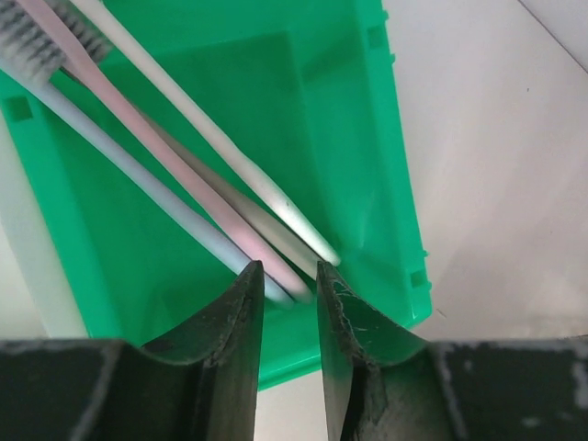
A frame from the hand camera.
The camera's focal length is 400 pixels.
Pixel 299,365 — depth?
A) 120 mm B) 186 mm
B)
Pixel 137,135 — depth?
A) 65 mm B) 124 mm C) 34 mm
B)
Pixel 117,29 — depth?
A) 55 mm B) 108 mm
B)
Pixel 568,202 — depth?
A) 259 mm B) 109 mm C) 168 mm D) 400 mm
A)
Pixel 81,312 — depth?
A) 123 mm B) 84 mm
A)
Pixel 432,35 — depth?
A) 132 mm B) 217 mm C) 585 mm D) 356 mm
B)
